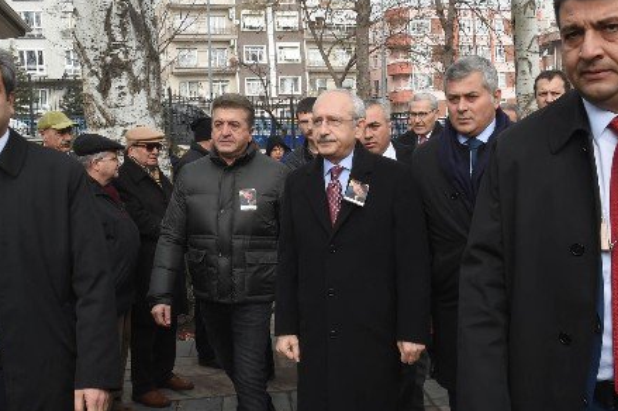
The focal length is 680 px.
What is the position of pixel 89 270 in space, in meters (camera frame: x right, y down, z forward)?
(-0.81, 0.24, 2.51)

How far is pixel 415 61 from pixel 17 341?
28.9m

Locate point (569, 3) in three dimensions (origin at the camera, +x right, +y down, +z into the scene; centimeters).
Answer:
(75, -59, 195)

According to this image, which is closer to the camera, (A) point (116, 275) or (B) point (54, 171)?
(B) point (54, 171)

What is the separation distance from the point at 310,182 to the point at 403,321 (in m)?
0.80

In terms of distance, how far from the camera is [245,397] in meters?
3.84

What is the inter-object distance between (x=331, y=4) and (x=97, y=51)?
15540 millimetres

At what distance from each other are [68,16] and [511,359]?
41.8 metres

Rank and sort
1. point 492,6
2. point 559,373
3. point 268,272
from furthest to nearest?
point 492,6 → point 268,272 → point 559,373

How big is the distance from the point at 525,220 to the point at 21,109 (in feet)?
54.9

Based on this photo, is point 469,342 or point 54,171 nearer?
point 469,342

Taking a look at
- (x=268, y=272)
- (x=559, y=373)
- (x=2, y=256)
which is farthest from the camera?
(x=268, y=272)

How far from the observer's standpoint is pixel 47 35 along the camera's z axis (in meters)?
56.7

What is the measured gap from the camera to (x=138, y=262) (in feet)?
16.5

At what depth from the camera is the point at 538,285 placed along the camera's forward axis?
1972 millimetres

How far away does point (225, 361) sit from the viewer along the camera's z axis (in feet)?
13.5

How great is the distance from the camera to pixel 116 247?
4.24m

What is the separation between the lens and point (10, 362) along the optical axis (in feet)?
7.83

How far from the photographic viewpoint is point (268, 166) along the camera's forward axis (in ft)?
13.3

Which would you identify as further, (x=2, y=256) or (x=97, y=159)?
(x=97, y=159)

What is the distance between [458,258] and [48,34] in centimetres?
5994

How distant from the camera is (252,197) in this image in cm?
395

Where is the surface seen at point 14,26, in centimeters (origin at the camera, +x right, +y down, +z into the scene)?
(-436, -266, 996)
